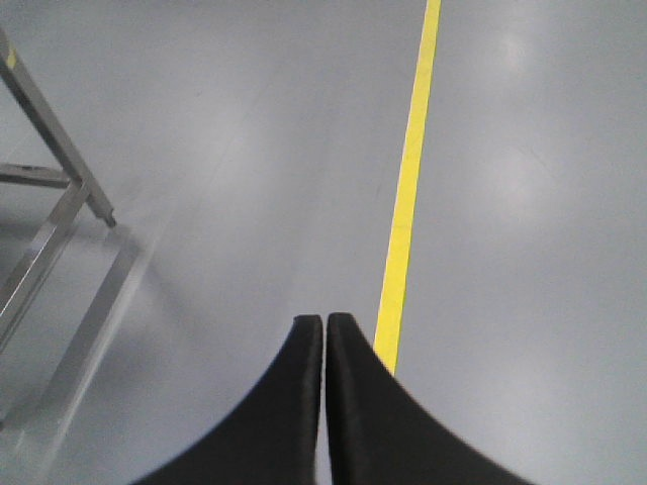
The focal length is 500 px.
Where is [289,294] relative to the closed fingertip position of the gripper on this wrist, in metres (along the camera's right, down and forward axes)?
(-0.081, 0.149, 1.158)

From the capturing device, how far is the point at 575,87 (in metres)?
1.706

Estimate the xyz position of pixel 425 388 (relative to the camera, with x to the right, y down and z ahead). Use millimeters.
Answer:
(231, 364, 1115)

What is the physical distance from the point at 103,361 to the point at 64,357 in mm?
101

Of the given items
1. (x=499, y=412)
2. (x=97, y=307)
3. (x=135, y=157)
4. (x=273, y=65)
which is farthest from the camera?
(x=273, y=65)

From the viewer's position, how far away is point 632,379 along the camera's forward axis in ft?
3.620

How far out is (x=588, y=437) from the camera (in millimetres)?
1036

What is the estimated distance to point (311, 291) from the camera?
1.281 metres

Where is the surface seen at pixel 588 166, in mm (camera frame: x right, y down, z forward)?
(790, -173, 1490)

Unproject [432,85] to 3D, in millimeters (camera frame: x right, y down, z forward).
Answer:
(388, -488, 1759)

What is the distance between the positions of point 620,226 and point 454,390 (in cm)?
66.9

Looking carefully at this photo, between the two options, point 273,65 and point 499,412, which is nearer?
point 499,412

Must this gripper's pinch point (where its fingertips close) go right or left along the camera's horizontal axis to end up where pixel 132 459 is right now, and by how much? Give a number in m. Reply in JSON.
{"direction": "left", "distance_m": 0.394}

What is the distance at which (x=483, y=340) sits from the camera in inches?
46.34

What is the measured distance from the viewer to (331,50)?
6.291 feet

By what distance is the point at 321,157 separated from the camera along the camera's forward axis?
157.5cm

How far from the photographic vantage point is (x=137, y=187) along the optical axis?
153.9cm

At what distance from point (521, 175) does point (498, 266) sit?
1.113 feet

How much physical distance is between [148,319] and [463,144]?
1052 mm

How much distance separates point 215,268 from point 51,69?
47.16 inches

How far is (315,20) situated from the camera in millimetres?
2051

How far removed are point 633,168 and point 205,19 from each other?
1673 millimetres

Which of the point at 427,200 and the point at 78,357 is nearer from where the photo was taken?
the point at 78,357

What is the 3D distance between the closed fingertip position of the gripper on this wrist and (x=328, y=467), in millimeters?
1019

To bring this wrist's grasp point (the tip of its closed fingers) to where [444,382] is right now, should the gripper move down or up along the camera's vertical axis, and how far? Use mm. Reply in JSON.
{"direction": "down", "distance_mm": 323}

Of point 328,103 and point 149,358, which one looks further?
point 328,103

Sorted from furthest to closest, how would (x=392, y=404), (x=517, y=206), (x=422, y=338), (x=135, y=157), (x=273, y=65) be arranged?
(x=273, y=65) > (x=135, y=157) > (x=517, y=206) > (x=422, y=338) > (x=392, y=404)
